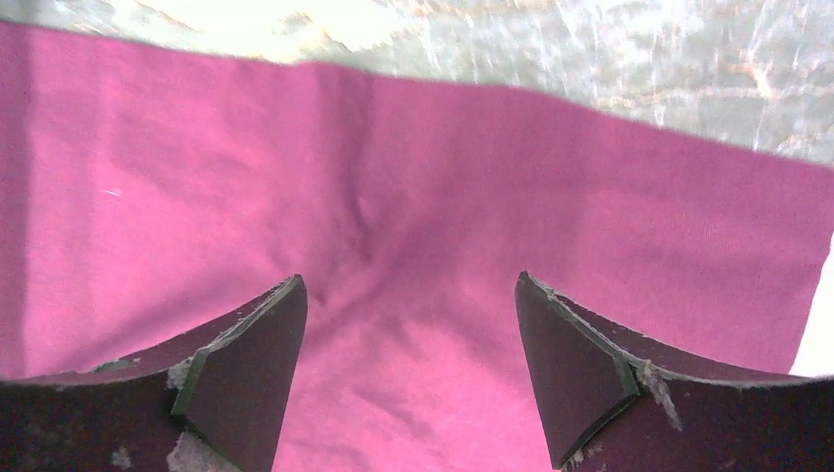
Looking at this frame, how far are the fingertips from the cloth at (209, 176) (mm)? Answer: 107
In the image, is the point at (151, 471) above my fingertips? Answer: no
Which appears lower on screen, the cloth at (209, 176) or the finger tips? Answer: the finger tips
